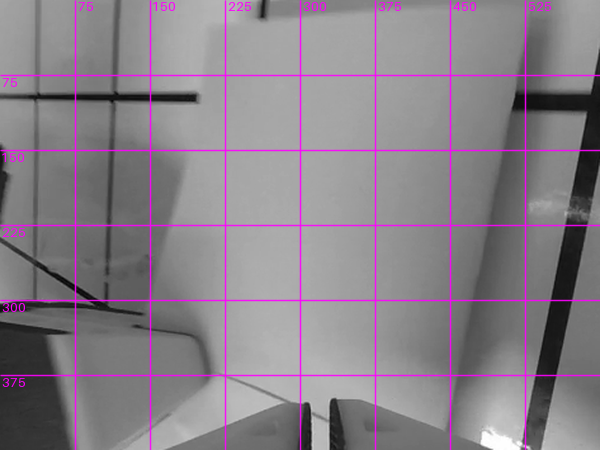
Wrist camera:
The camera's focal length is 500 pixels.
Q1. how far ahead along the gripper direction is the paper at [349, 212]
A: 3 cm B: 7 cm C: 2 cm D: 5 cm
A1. D

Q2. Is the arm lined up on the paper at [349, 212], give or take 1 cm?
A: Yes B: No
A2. B

